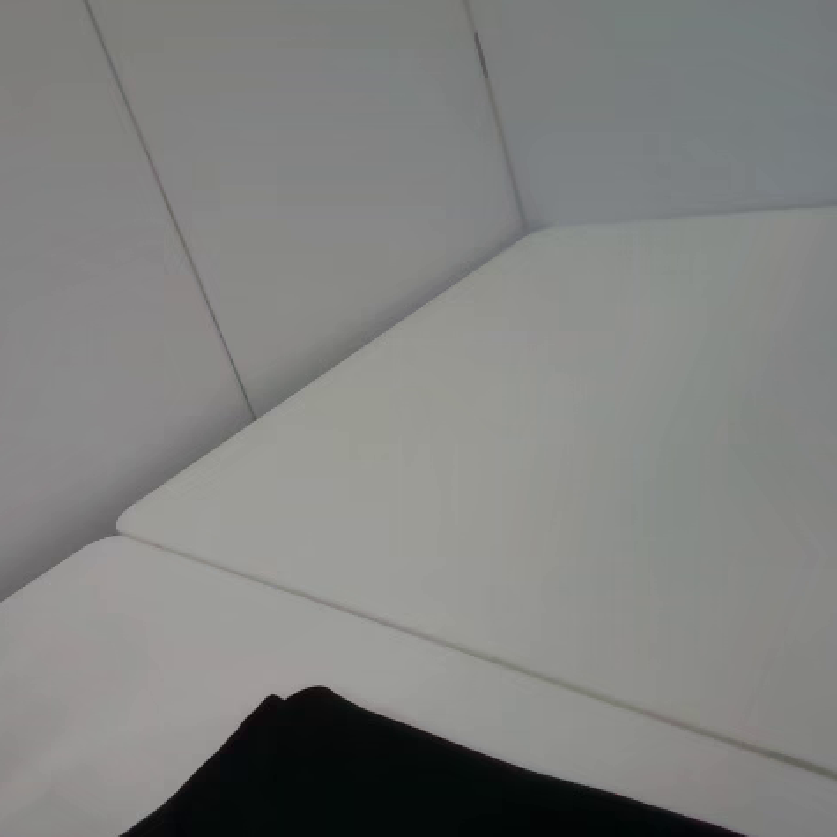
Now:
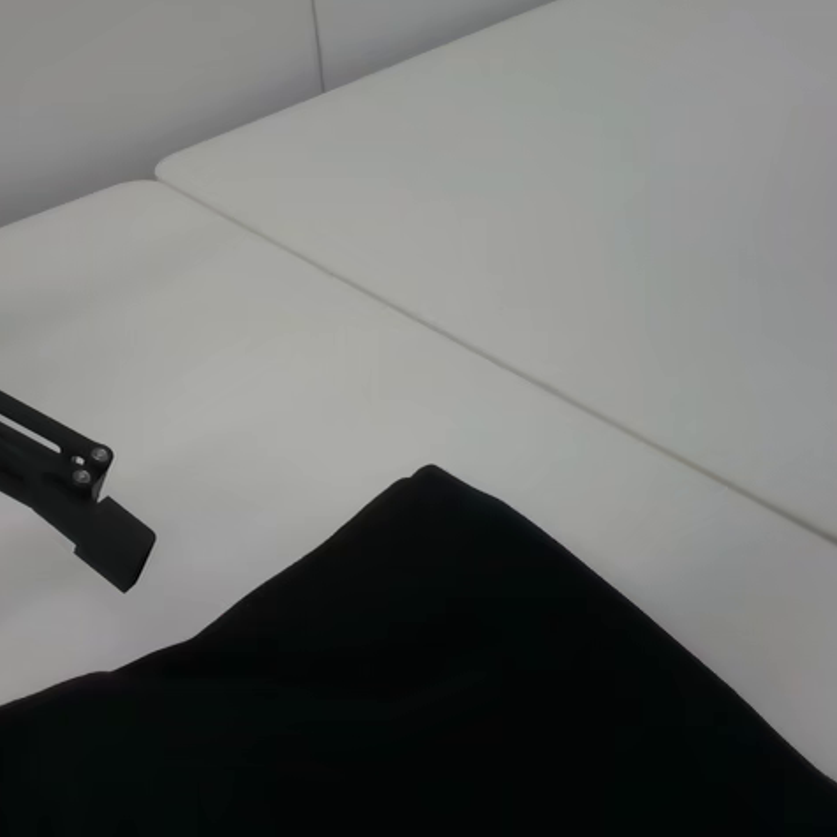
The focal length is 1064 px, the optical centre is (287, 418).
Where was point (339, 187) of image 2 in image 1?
[280, 505]
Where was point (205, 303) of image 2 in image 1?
[176, 646]
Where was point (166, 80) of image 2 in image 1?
[110, 442]
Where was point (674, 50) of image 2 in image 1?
[546, 318]
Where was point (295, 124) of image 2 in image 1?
[232, 453]
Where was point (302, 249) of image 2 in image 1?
[256, 572]
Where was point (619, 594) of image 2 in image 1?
out of view
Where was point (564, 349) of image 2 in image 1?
[505, 622]
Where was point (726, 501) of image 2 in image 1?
[676, 743]
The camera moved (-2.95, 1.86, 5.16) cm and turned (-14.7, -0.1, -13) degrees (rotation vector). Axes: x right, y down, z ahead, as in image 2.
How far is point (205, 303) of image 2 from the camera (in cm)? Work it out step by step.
In image 1: (176, 646)
Lens distortion: small
Corrected for the turn = (176, 646) rotated by (14.7, 0.1, 13) degrees = (163, 342)
Shift in x = 163 − 205 = -42 px
Pixels from centre = 163 − 287 = -124 px
Depth = (focal length × move right − pixels from centre × move ahead) / shift = (1064 × (-2.95) − (-124) × 5.16) / (-42) = (-3138.8 − (-639.84)) / (-42) = -2498.96 / (-42) = 59.5 cm
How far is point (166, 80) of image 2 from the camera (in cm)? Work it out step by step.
In image 1: (110, 442)
Lens distortion: small
Corrected for the turn = (110, 442) rotated by (14.7, 0.1, 13) degrees = (137, 124)
Shift in y = 124 − 80 = 44 px
Pixels from centre = 124 − 418 = -294 px
Depth = (focal length × move down − pixels from centre × move ahead) / shift = (1064 × 1.86 − (-294) × 5.16) / 44 = (1979.04 − (-1517.04)) / 44 = 3496.08 / 44 = 79.5 cm
